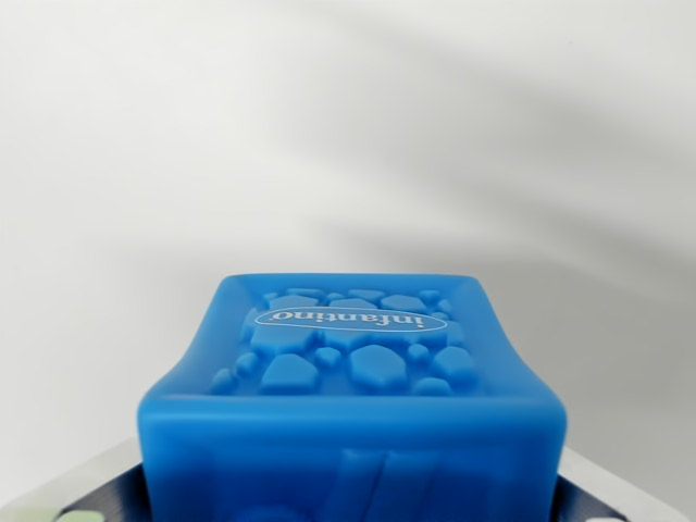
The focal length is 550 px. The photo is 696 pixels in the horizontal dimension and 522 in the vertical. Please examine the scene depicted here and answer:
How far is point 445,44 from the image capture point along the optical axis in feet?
0.573

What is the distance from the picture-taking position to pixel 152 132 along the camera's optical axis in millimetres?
182

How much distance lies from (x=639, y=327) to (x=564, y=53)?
0.333 ft

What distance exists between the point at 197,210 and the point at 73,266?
0.049 m

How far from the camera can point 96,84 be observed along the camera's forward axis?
0.178 metres

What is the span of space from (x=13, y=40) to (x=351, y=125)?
109mm

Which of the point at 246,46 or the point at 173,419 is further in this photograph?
the point at 246,46

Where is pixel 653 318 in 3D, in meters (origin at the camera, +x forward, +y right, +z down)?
(0.202, 0.108, 0.020)

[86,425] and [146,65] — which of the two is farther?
[86,425]

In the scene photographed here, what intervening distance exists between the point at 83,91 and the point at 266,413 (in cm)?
15.0

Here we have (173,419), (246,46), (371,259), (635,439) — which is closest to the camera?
(173,419)

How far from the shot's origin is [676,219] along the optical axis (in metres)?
0.191

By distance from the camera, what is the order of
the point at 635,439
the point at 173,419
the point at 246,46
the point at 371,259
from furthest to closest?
the point at 635,439 > the point at 371,259 > the point at 246,46 > the point at 173,419

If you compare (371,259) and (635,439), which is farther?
(635,439)

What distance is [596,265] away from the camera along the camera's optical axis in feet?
0.644

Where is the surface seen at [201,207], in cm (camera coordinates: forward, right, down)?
(18.9, -5.3, -1.9)

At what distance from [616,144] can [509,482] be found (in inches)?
5.63

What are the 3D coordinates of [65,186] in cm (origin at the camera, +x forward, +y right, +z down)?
(18.7, -9.8, -2.6)

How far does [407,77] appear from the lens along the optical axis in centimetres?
17.7

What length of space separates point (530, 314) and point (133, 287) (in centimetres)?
14.4

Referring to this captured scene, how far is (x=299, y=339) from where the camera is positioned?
8.7 centimetres

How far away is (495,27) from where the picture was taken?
17.3 cm

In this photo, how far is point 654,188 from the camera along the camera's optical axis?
188mm
